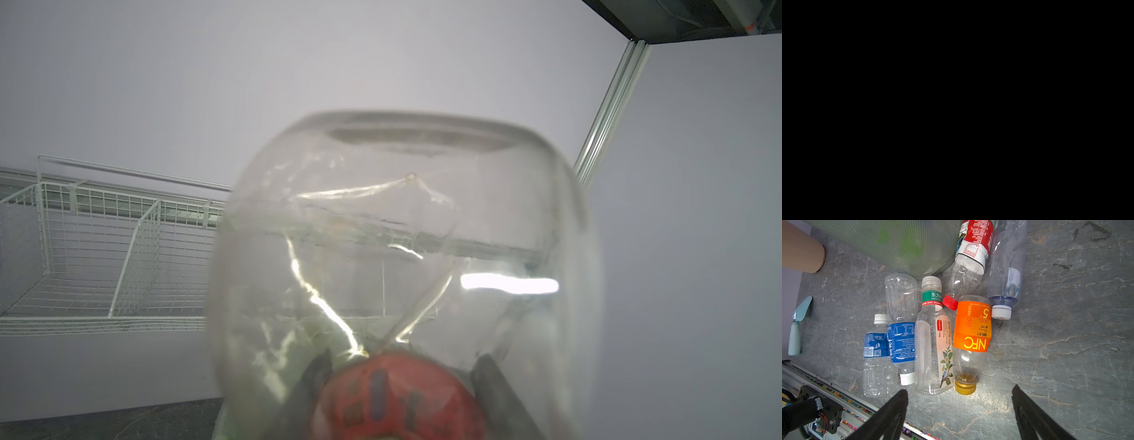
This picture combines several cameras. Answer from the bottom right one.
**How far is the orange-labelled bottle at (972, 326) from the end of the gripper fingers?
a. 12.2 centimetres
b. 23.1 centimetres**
a

